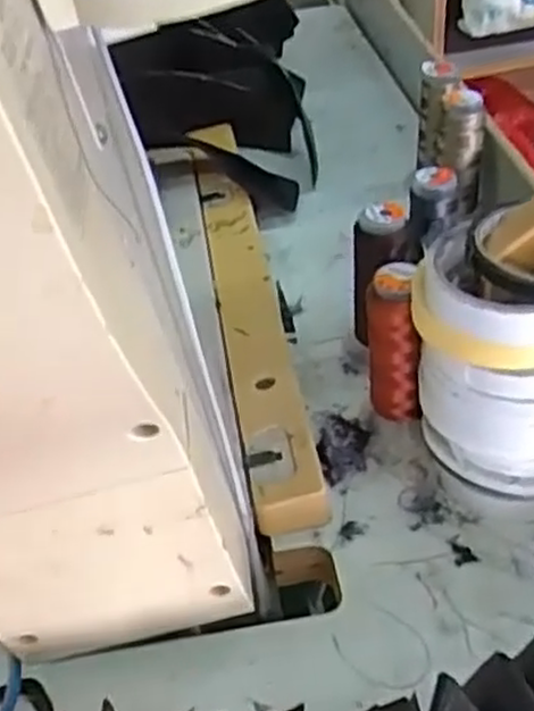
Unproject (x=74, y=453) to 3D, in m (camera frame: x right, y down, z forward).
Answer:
(-0.081, 0.041, 0.345)

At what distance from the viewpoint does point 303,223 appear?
797 millimetres

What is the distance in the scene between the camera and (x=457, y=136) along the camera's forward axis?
0.698 m

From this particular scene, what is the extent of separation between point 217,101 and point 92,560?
0.628 meters

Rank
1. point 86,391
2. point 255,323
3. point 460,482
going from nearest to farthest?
point 86,391 → point 460,482 → point 255,323

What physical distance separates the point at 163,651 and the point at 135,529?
122 millimetres

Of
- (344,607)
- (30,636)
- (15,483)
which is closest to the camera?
(15,483)

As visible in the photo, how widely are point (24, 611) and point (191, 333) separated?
16.7 cm

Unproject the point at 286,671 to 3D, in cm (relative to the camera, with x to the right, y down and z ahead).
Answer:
(1.0, 17.1, 45.3)

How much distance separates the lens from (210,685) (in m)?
0.454

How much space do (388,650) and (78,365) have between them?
26.3 centimetres

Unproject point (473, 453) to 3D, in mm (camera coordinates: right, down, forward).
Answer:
(120, 57, 488)

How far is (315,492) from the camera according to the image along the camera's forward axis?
50.7cm

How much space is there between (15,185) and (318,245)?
1.818 ft

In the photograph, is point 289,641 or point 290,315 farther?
point 290,315

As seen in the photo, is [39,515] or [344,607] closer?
[39,515]

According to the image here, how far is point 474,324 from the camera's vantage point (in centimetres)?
42.2

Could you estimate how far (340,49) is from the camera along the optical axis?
1.109m

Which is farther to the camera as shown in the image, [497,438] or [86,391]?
[497,438]

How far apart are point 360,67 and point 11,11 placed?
2.766ft

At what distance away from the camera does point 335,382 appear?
2.038ft

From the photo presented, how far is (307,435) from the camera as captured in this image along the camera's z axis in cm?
54.5

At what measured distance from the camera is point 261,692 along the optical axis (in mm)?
448
